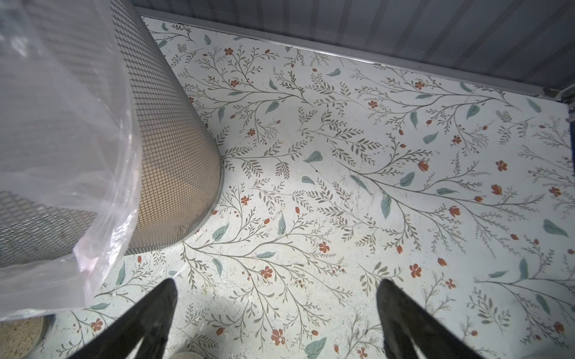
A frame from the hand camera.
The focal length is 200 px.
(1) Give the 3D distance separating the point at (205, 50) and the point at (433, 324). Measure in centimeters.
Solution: 50.0 centimeters
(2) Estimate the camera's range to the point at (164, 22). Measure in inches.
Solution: 17.6 inches
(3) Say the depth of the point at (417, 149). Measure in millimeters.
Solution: 334 millimeters
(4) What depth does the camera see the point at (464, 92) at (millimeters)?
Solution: 357 millimeters
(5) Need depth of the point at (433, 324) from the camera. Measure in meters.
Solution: 0.066 meters
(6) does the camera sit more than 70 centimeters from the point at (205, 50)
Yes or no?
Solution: no
